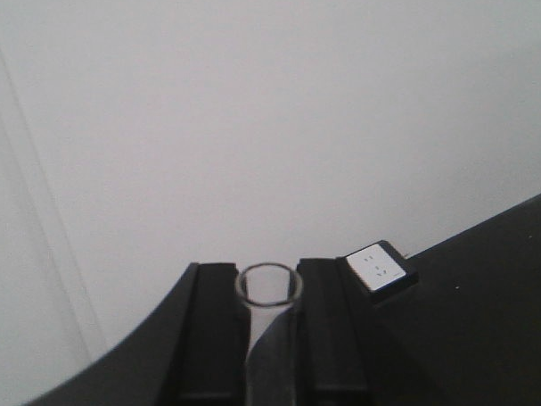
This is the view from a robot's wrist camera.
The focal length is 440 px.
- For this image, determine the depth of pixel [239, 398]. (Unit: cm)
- Approximately 7.8 cm.
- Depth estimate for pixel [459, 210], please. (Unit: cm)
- Depth: 102.7 cm.
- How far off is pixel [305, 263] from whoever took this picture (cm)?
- Depth: 12.1 cm.
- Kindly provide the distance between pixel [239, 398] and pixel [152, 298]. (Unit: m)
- Best guess: 0.669 m.
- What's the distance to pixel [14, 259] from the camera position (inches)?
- Pixel [14, 259] sits about 23.8 in away.
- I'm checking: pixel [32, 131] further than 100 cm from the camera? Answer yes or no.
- No
